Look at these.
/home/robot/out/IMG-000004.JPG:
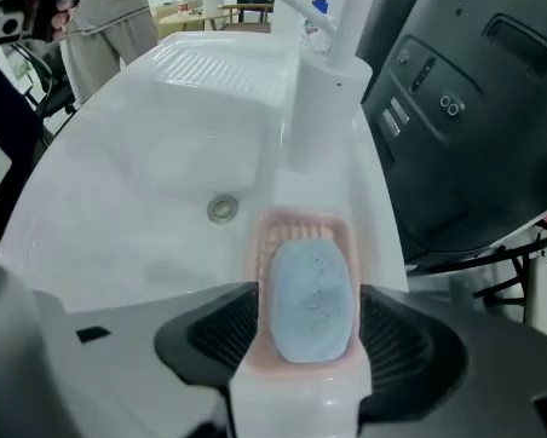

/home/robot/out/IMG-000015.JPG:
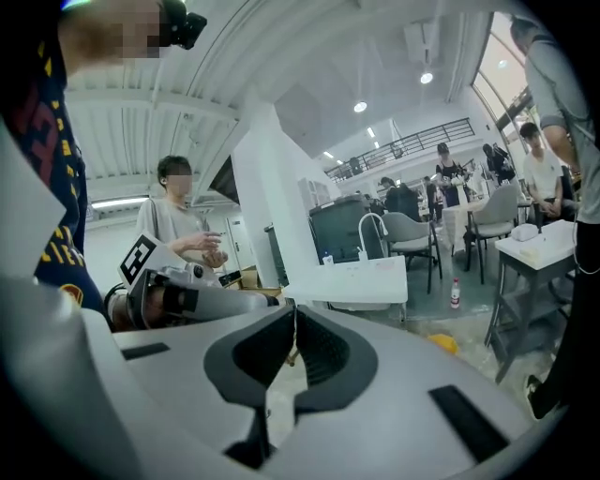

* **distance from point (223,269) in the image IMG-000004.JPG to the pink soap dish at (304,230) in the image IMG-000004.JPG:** 0.207 meters
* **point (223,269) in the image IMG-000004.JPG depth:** 0.316 meters
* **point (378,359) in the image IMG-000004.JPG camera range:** 0.068 meters
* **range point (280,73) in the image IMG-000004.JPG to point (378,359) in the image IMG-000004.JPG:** 0.499 meters
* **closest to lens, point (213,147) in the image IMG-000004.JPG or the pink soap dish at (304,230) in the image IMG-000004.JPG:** The pink soap dish at (304,230) in the image IMG-000004.JPG
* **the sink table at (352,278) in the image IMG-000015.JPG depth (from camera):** 0.791 meters
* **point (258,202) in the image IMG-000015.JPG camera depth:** 1.948 meters
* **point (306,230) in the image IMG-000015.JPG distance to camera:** 1.251 meters
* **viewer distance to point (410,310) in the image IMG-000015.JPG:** 0.899 meters
